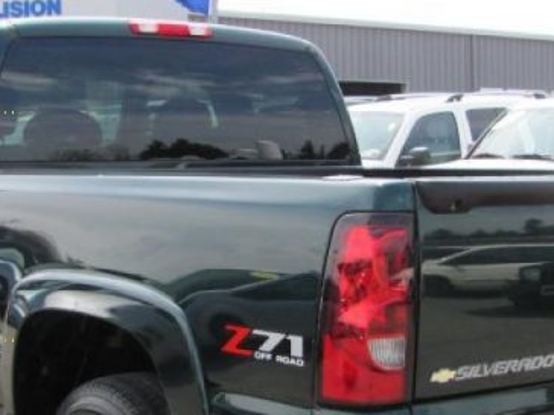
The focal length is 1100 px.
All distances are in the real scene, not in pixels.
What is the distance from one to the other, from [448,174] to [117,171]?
1.26m

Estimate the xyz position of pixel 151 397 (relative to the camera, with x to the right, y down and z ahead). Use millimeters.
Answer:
(-367, 556, 3202)

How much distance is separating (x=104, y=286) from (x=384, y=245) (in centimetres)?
103

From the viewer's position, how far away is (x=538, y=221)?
281 cm

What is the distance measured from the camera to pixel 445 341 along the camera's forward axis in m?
2.65

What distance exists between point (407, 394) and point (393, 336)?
152mm

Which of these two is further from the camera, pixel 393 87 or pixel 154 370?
pixel 393 87

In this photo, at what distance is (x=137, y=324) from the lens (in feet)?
10.1

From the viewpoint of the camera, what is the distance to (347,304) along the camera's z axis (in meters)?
2.59

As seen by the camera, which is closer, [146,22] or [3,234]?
[3,234]

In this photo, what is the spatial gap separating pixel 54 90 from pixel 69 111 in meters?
0.10

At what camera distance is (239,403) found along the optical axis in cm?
280

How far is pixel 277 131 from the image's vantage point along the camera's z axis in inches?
190

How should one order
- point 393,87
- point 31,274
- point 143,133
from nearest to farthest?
point 31,274 → point 143,133 → point 393,87

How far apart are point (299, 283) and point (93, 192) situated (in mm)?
1013

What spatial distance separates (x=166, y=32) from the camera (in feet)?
15.3

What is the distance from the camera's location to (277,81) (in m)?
4.88

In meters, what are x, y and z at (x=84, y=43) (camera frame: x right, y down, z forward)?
(-0.77, -0.66, 4.48)

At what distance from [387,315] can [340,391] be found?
8.5 inches

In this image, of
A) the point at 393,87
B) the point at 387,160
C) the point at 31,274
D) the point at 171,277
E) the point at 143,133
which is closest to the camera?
the point at 171,277

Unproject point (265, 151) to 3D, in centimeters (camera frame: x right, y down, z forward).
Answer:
(-5, -24, 476)

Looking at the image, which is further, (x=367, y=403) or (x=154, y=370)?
(x=154, y=370)

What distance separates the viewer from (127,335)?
3.38m
